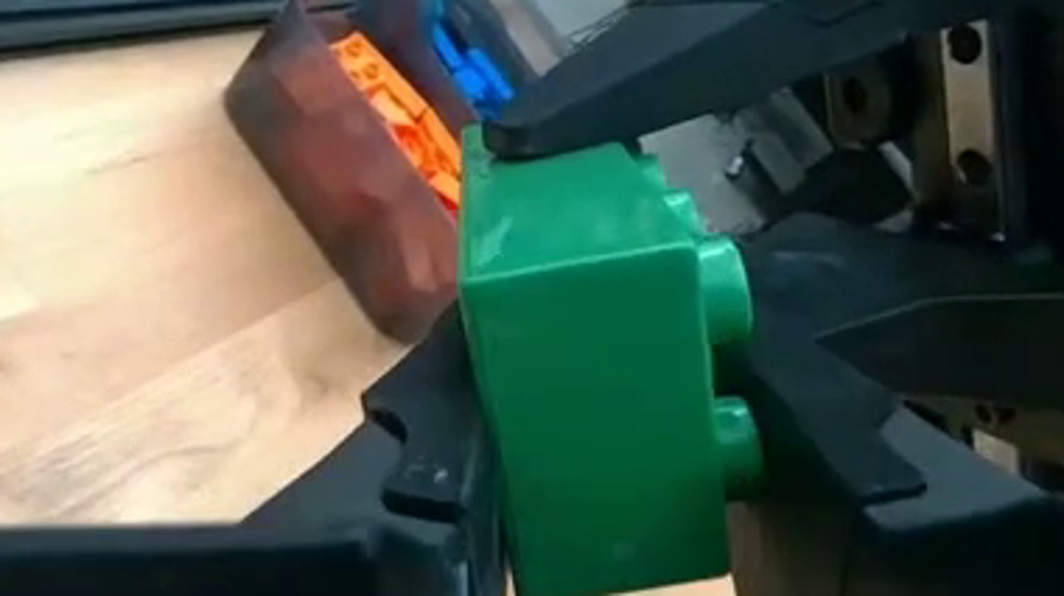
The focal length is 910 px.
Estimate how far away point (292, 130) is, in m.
0.479
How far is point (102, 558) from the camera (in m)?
0.036
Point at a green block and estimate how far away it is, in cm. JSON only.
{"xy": [603, 292], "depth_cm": 7.5}
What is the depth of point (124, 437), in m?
0.351
